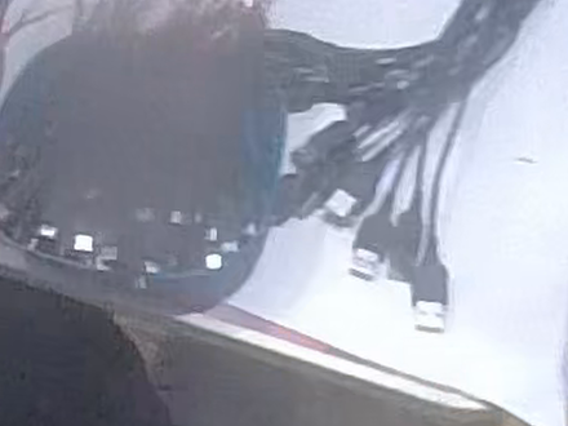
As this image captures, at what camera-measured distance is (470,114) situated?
0.53 meters

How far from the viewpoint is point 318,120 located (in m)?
0.52

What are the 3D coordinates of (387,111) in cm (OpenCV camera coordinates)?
(5.4, -5.4, 52.4)

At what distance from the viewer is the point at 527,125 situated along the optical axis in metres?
0.53

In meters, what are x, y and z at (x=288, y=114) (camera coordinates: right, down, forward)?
(0.002, -0.052, 0.517)

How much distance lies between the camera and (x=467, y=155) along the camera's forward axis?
516mm

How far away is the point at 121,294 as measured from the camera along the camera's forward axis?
457 millimetres

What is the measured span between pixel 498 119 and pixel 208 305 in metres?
0.19

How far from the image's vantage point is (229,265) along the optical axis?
45.0 centimetres

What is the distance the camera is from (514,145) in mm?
523

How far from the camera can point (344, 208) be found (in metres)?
0.49

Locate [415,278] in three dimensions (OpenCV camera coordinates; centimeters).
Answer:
(6.2, 3.0, 47.5)

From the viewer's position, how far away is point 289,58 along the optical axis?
0.54 m
